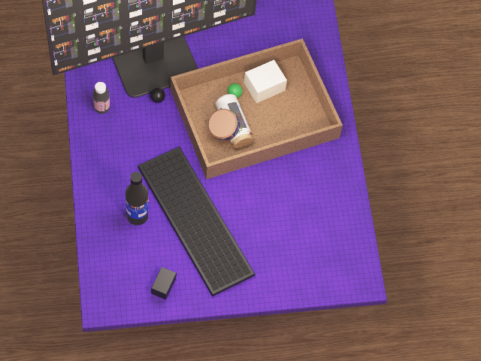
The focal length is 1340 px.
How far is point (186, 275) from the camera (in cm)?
356.9
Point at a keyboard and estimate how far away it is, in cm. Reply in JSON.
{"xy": [196, 221], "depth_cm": 362.3}
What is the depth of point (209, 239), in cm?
360.1
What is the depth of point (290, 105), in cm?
381.7
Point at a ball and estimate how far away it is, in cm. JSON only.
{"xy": [235, 89], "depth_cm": 378.4}
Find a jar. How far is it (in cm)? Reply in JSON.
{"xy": [244, 128], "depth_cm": 370.5}
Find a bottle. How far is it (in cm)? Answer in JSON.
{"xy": [101, 98], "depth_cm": 370.2}
